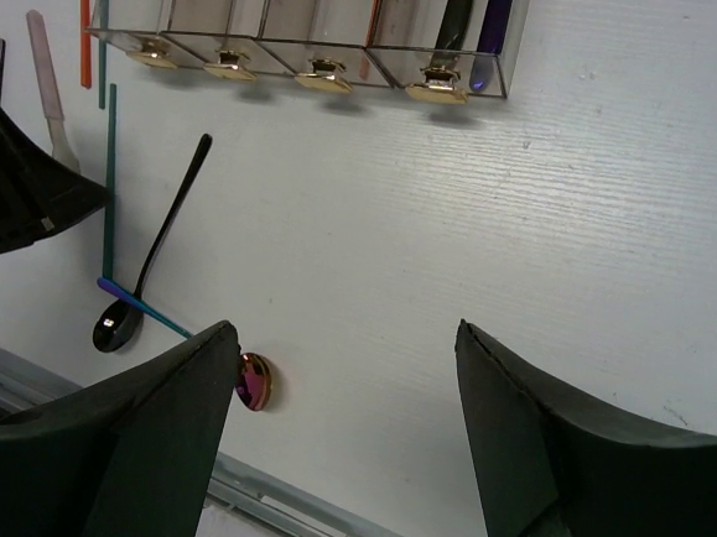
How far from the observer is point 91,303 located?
45.8 cm

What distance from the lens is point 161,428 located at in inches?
3.67

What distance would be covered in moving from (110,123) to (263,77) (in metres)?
0.17

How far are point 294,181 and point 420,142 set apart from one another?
10.3 centimetres

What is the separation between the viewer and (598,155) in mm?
300

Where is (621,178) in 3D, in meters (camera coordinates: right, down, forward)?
(0.162, -0.055, 0.295)

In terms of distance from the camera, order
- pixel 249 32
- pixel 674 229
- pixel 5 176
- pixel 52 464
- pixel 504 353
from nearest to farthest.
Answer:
1. pixel 52 464
2. pixel 504 353
3. pixel 674 229
4. pixel 5 176
5. pixel 249 32

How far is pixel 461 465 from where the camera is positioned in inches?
12.81

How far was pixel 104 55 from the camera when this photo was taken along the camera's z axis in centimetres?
45.8

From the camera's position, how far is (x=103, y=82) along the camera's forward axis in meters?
0.46

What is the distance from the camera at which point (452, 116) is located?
336 mm

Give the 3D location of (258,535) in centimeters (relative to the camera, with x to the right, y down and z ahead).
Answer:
(-7.9, 21.1, 37.7)

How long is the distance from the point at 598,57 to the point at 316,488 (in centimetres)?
35.7

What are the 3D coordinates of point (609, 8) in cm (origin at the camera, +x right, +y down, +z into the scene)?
(15.7, -16.3, 30.0)

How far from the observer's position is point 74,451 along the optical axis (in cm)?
6.6

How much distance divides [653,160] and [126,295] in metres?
0.42

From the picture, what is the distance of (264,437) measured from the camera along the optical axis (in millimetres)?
384

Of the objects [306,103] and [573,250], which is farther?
[306,103]

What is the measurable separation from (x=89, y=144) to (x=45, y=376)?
23.3cm

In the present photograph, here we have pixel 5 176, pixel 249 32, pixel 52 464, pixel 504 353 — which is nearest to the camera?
pixel 52 464

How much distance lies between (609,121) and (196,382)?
0.29 m

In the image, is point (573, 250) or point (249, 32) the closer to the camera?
point (573, 250)
